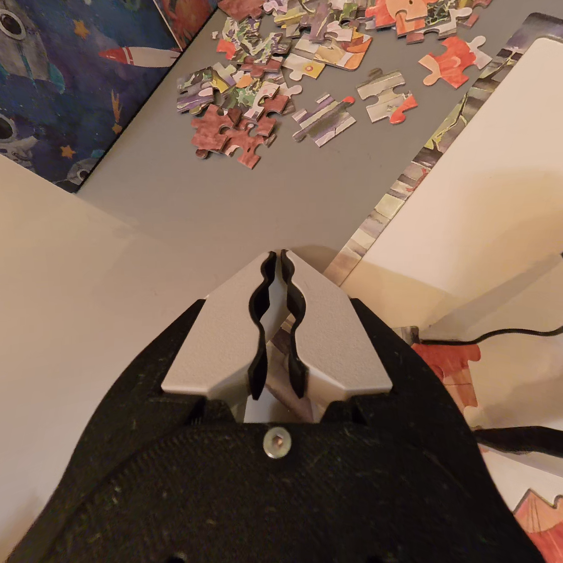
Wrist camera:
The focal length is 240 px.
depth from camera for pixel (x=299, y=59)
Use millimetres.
about 181 millimetres
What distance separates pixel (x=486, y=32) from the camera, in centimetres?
about 16 centimetres
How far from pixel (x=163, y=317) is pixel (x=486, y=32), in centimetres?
about 29 centimetres
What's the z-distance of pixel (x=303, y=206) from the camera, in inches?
about 6 inches
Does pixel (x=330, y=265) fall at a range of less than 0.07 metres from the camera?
no
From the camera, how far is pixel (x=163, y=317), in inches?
about 6 inches
